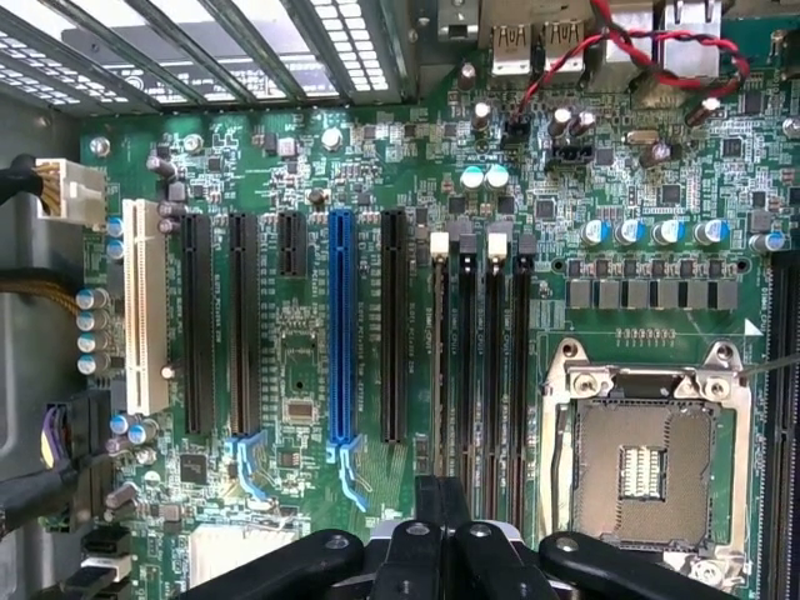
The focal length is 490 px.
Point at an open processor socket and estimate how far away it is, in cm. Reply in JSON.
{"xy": [644, 469], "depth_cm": 18.9}
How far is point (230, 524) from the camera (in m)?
0.209
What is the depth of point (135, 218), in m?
0.193
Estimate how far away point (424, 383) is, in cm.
19.7
